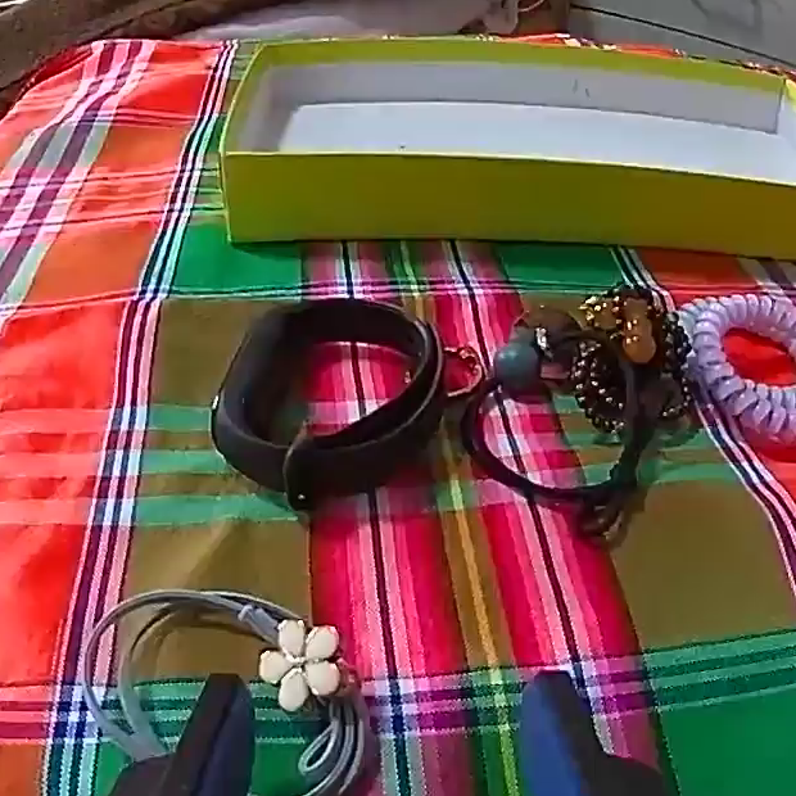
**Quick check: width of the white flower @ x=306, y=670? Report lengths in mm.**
Looks like 15 millimeters.

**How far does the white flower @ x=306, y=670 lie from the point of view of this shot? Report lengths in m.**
I'd say 0.141 meters.

